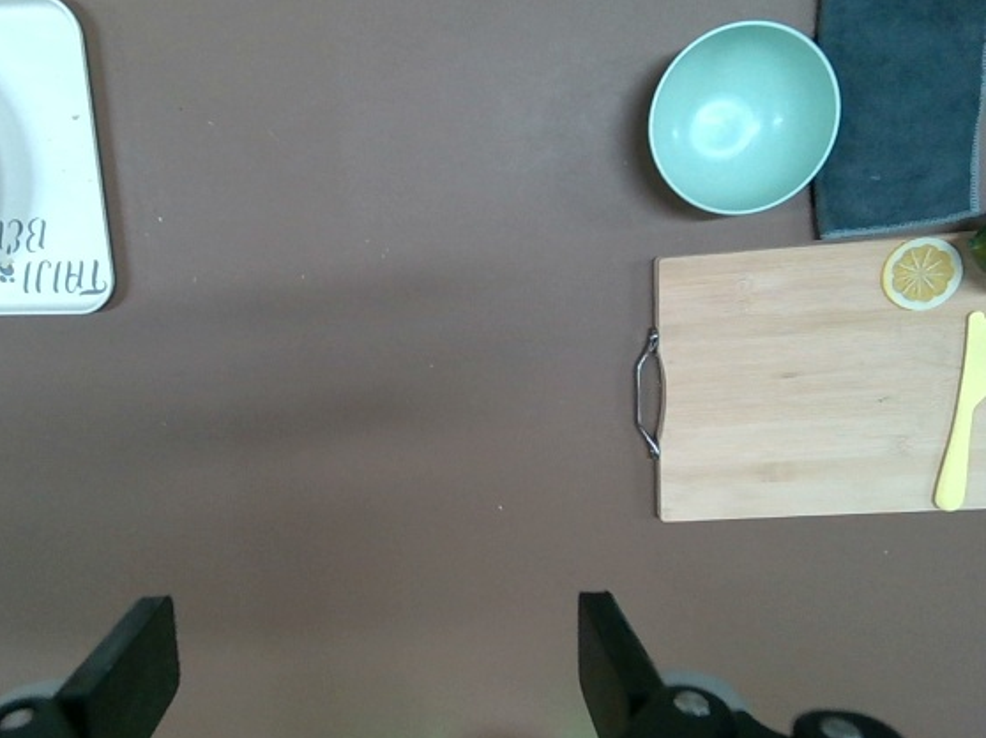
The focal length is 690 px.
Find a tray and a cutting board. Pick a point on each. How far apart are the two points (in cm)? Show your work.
Tray: at (9, 52), depth: about 56.5 cm
Cutting board: at (811, 389), depth: about 56.7 cm
Gap across the image: about 72.7 cm
Depth gap = 56.7 - 56.5 = 0.2 cm
Total distance = sqrt(gap across the image^2 + depth gap^2) = sqrt(72.7^2 + 0.2^2) = 72.7 cm
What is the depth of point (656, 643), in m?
0.644
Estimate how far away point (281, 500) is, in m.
0.644
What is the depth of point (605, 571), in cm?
63.2
